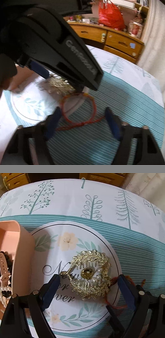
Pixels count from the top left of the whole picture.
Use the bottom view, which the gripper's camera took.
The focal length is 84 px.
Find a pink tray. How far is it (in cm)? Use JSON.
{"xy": [24, 242], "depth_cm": 8.9}
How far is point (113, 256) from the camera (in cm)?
13.6
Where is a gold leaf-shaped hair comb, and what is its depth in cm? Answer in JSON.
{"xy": [90, 291], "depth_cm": 11.2}
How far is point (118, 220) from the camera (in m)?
0.149
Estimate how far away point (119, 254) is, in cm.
13.7
